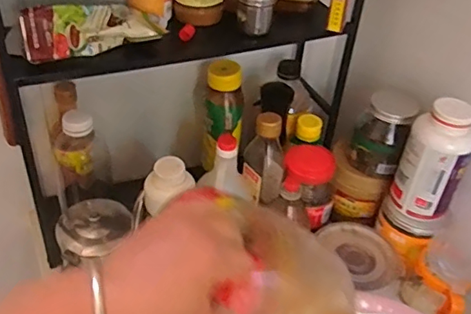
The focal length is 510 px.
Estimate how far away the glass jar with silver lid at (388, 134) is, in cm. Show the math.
Edge pixels: (398, 90), (364, 174)
Physical size ≈ 14.0 cm
Apparent size = √((398 - 364)² + (174 - 90)²) = 91 px
Distance from the camera = focal length · physical size / apparent size = 510 · 14.0 / 91 = 78.5 cm
